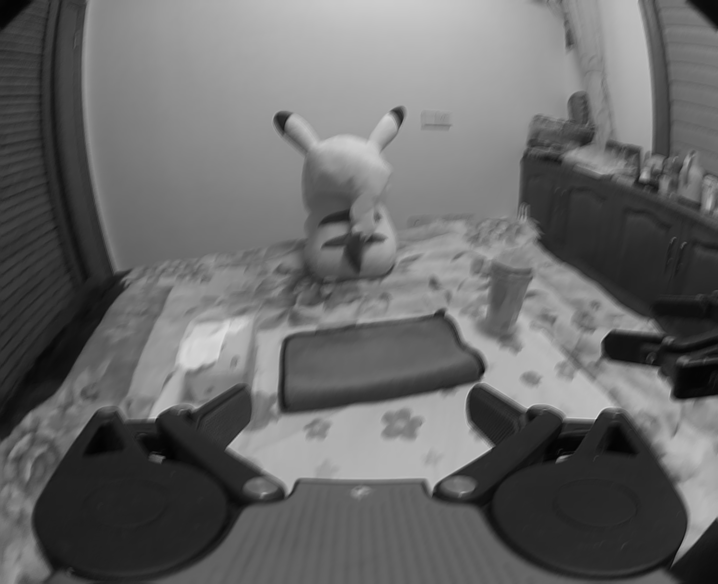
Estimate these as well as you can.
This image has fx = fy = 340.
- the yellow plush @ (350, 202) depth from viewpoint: 76.4 centimeters.
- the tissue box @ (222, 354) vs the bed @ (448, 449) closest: The bed.
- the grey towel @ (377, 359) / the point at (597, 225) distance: 146.8 centimeters.
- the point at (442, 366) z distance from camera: 48.4 centimeters.
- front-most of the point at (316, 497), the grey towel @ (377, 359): The point at (316, 497).
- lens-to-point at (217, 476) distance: 6.2 centimeters.
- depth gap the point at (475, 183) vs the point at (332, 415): 140.9 centimeters.
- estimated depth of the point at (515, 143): 173.8 centimeters.
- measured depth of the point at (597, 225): 130.8 centimeters.
